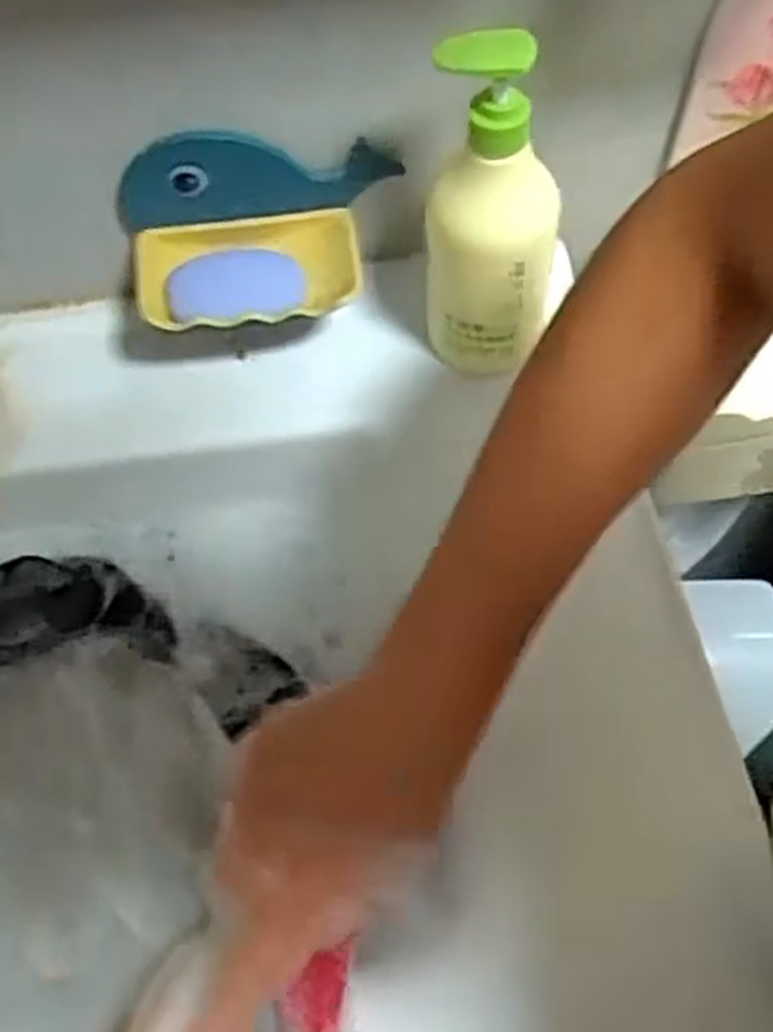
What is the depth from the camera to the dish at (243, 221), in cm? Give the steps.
Edge pixels: (119, 177), (401, 177)
Physical size across the line of sight ≈ 16.1 cm
Size in pixels = 401 - 119 = 282 px
Focal length ≈ 1010 px
Depth = focal length × physical size / size in pixels = 1010 × 16.1 / 282 = 57.7 cm
